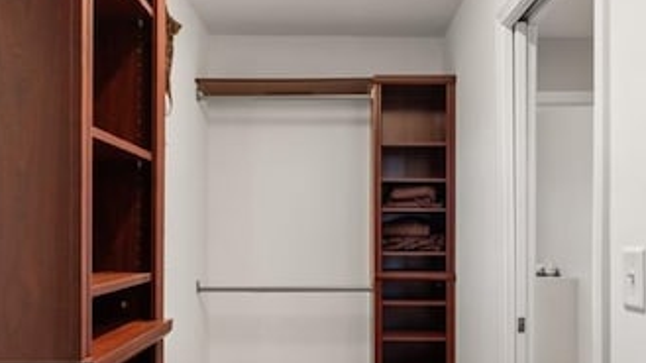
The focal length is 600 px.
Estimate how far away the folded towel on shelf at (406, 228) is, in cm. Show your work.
Opposite edges: (382, 227), (430, 227)
True size ≈ 28.6 cm
Size in pixels = 430 - 382 = 48 px
Distance = focal length · true size / size in pixels = 600 · 28.6 / 48 = 357.5 cm
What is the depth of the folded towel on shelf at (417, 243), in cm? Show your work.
Opposite edges: (382, 245), (444, 243)
True size ≈ 36.9 cm
Size in pixels = √((444 - 382)² + (245 - 243)²) = 62 px
Distance = focal length · true size / size in pixels = 600 · 36.9 / 62 = 357.1 cm
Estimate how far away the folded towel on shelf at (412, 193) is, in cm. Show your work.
Opposite edges: (388, 193), (437, 193)
True size ≈ 28.3 cm
Size in pixels = 437 - 388 = 49 px
Distance = focal length · true size / size in pixels = 600 · 28.3 / 49 = 346.5 cm
